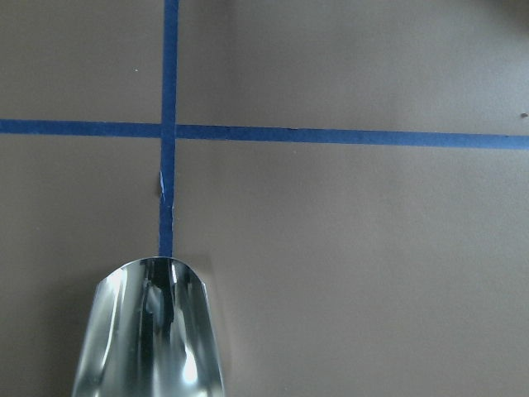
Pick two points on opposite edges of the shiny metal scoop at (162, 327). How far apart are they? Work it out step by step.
Real size ≈ 8.0 cm
Edges: (88, 327), (211, 327)
Apparent size = 211 - 88 = 123 px
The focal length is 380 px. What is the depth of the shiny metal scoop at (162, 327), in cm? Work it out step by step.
Depth = focal length * real size / apparent size = 380 * 8.0 / 123 = 24.7 cm
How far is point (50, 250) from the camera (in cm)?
27.1
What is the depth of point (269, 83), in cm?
27.5
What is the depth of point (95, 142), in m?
0.270
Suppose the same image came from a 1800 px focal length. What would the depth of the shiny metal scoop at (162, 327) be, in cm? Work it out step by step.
Depth = focal length * real size / apparent size = 1800 * 8.0 / 123 = 117.1 cm
